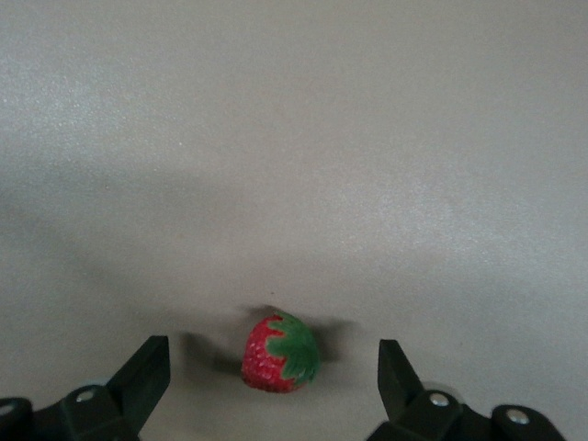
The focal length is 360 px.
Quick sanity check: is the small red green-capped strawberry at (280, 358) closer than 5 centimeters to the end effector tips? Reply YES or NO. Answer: YES
